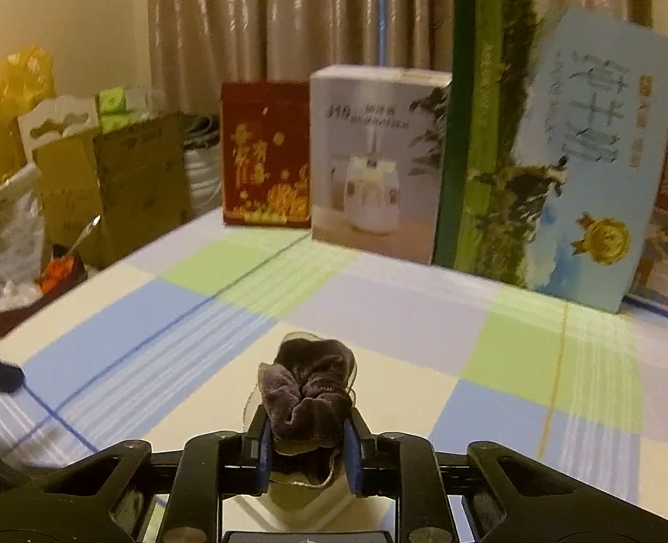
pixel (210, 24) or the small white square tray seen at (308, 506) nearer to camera The closer one is the small white square tray seen at (308, 506).
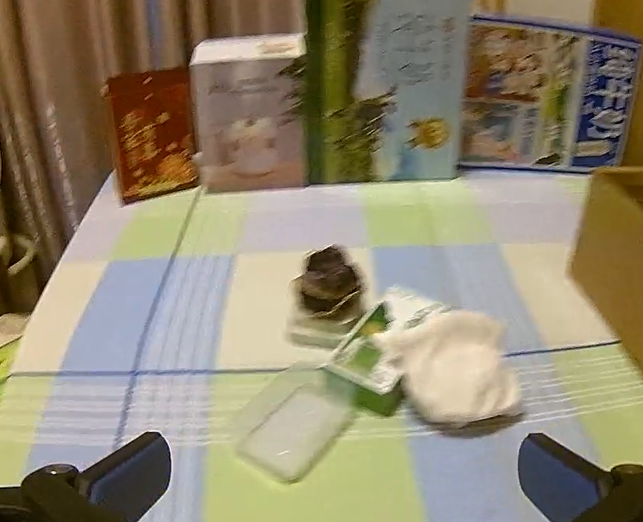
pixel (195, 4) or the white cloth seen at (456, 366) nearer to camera The closer one is the white cloth seen at (456, 366).
